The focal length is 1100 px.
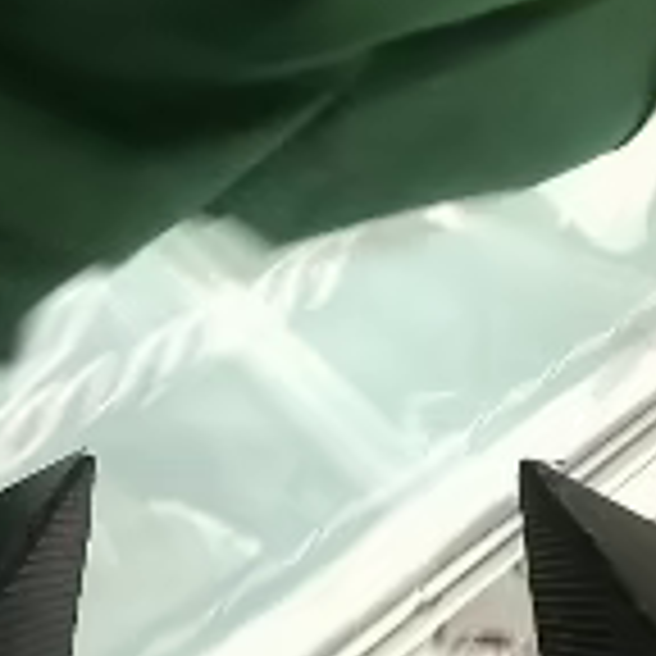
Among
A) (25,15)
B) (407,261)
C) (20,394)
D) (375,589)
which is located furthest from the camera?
(375,589)

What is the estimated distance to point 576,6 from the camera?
26.1 centimetres

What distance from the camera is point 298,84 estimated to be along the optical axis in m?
0.218

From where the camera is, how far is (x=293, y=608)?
1.138 feet

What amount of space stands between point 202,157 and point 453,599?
0.265 m

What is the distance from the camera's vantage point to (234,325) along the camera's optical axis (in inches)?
9.86

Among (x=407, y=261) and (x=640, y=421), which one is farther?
(x=640, y=421)

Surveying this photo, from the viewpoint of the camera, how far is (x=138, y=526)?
0.881 feet

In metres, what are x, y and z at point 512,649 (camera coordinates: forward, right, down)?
(0.487, 0.082, 0.143)

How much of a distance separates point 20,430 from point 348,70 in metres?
0.100

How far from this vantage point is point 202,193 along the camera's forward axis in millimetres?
218

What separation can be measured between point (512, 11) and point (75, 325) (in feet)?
0.392

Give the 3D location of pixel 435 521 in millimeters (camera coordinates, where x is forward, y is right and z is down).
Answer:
(381, 37, 67)

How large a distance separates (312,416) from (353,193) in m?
0.069

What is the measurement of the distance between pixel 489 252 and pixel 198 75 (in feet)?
0.430

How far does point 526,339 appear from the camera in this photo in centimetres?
35.1

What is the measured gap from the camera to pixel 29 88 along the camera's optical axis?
0.589 ft

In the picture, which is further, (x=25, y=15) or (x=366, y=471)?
(x=366, y=471)

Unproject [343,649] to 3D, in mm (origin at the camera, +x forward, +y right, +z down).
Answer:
(390, 6, 115)

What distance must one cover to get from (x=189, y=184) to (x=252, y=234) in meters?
0.027

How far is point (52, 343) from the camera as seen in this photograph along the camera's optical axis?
0.712ft

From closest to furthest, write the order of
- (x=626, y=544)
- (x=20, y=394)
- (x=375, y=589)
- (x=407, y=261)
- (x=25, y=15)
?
(x=626, y=544), (x=25, y=15), (x=20, y=394), (x=407, y=261), (x=375, y=589)

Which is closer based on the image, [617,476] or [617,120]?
[617,120]
